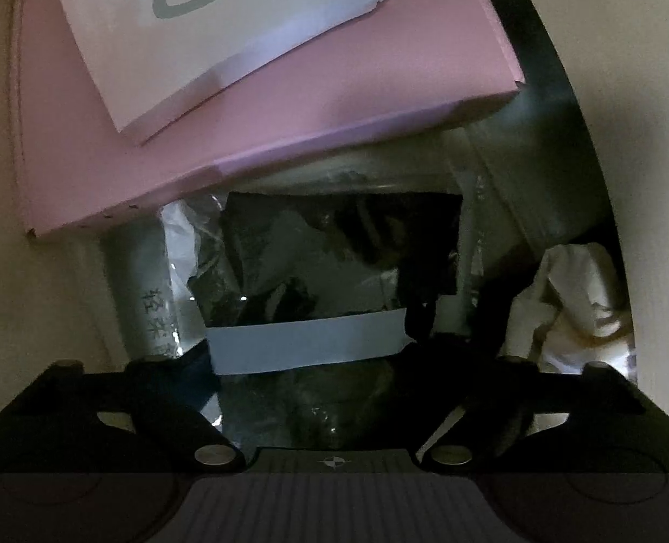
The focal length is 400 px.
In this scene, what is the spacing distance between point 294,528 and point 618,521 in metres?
0.046

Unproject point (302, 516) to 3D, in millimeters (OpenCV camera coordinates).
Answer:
(-4, 34, 48)

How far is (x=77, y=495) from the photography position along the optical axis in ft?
0.149

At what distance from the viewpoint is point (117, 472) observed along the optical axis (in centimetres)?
5.2

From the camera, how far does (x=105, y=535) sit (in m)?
0.040

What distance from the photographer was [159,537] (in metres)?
0.042

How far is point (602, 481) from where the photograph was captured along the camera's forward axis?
0.157 ft

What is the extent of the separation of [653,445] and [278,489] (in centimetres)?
6.5

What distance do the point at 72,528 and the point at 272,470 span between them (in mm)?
34

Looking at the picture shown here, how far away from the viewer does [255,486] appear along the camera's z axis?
0.054 metres

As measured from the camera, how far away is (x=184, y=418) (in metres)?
0.071

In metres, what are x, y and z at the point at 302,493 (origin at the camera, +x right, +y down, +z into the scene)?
(-0.005, 0.032, 0.053)

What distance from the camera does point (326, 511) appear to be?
0.049m

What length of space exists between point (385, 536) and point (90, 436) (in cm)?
5.2

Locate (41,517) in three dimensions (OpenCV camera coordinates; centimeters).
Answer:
(-4.2, 3.6, 3.9)

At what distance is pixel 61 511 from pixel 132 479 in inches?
0.52

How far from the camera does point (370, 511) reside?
0.161ft

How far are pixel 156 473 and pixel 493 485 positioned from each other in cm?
5.2
